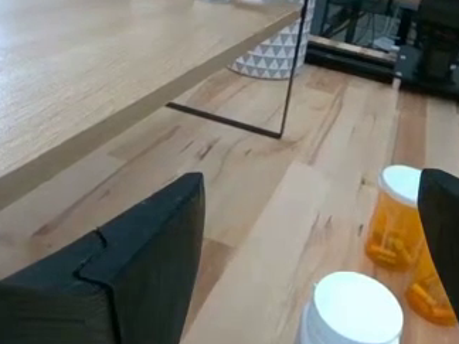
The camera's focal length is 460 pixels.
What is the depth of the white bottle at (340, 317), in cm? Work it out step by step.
True size ≈ 4.2 cm
Edges: (302, 317), (403, 317)
Apparent size = 403 - 302 = 101 px
Depth = focal length × true size / apparent size = 460 × 4.2 / 101 = 19.1 cm
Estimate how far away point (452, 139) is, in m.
0.58
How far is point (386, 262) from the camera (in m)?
0.34
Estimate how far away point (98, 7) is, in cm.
32.1
